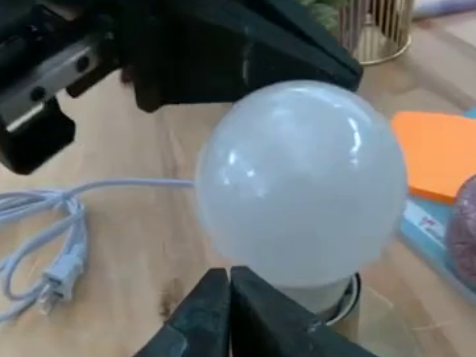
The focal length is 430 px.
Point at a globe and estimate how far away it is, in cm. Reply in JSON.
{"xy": [303, 181], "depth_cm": 11.1}
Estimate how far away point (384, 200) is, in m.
0.11
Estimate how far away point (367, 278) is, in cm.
23.9
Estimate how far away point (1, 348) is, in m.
0.27
